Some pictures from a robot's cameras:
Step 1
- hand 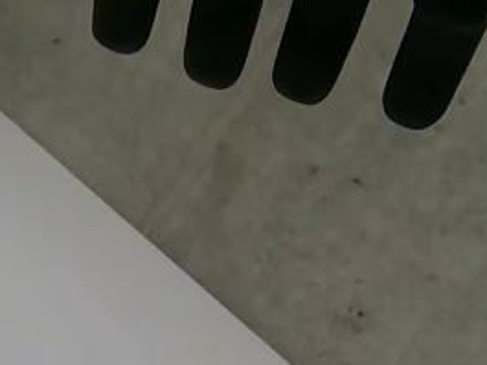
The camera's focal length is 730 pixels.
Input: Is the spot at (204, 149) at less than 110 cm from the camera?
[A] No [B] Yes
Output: [B]
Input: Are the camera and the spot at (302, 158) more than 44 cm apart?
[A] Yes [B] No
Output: [A]
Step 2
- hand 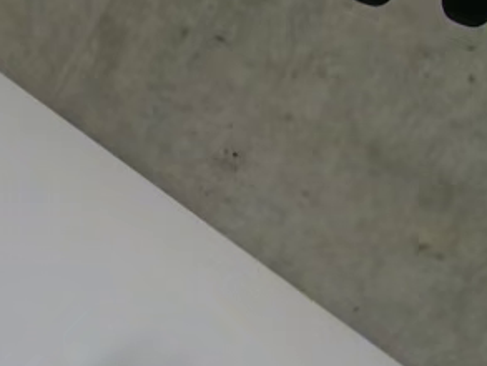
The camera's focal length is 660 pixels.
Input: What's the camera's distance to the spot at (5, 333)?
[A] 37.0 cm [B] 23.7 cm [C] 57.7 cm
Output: [A]
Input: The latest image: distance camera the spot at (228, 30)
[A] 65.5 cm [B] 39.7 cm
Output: [A]
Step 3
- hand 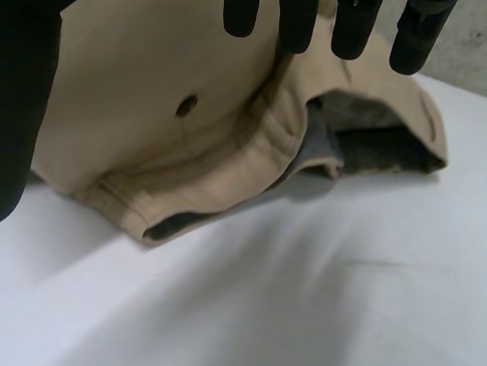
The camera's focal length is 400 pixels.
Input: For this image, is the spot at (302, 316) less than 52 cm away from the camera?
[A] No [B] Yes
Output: [B]
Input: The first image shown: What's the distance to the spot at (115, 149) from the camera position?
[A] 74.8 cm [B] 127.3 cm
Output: [A]
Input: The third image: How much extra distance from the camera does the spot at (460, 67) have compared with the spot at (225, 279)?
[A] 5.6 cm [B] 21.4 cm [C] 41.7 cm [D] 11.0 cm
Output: [C]
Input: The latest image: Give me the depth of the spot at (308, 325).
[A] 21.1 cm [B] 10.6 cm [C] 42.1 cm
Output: [A]
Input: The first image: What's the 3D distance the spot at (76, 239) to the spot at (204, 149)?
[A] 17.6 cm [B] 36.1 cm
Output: [A]
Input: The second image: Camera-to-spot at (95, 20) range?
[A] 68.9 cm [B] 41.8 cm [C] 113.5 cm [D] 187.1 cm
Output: [A]
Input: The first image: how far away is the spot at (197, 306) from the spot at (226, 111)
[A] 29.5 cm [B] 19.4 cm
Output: [B]
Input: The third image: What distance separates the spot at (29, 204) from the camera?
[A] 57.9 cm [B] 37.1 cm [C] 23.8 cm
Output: [C]
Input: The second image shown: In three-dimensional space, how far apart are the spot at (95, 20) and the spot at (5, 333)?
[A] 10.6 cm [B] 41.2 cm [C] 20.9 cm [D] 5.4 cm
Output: [B]
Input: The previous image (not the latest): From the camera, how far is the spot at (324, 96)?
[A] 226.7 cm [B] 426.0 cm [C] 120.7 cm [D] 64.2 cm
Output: [D]
